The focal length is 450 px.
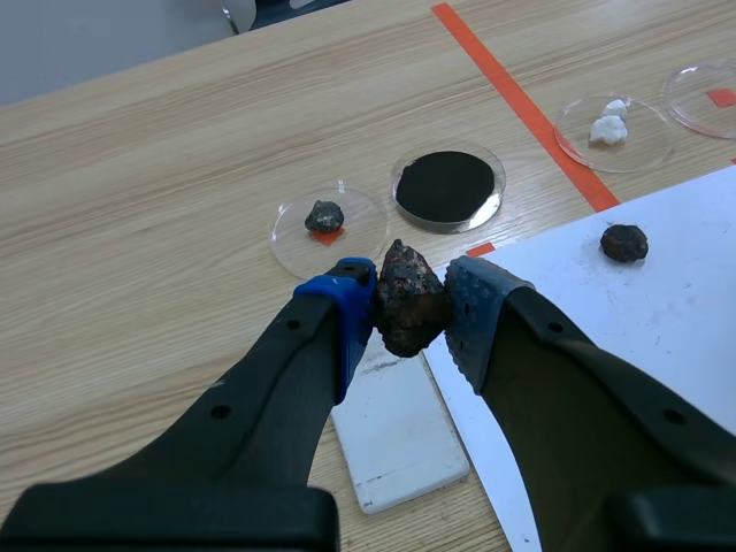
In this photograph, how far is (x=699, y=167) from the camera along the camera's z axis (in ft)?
1.12

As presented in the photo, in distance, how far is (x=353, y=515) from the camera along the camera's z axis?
244 millimetres

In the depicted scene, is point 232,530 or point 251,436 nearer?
point 232,530

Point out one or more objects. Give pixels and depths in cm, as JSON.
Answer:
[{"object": "white block", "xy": [397, 426], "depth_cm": 25.7}]

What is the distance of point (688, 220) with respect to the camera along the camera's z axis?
0.32 meters

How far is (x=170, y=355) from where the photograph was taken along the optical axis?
31.0 cm

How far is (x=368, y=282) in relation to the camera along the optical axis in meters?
0.14

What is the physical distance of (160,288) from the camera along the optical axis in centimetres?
34.2

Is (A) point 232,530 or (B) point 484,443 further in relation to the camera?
(B) point 484,443

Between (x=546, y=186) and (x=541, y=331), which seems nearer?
(x=541, y=331)

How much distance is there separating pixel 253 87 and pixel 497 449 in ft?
1.34

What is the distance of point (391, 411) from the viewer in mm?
262

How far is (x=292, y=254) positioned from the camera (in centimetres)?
34.3

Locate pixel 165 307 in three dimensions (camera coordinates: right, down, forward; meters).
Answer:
(-0.152, 0.017, 0.332)

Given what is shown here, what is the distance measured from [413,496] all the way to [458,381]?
0.237ft

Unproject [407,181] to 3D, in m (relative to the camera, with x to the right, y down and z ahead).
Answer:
(0.029, -0.083, 0.365)

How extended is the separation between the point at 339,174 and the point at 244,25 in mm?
661
